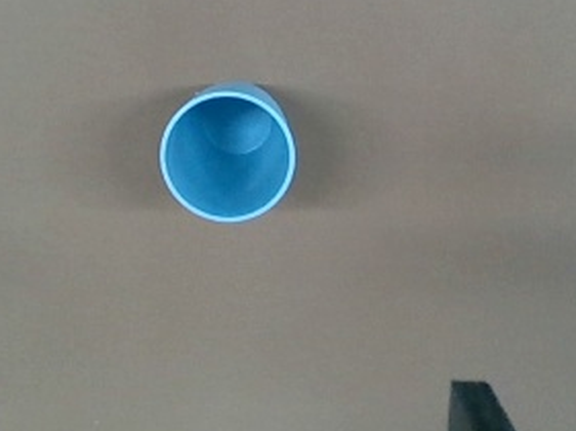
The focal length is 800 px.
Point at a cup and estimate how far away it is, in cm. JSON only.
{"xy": [226, 144], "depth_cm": 56.6}
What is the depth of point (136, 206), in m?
0.579
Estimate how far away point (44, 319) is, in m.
0.598
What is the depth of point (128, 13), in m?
0.550
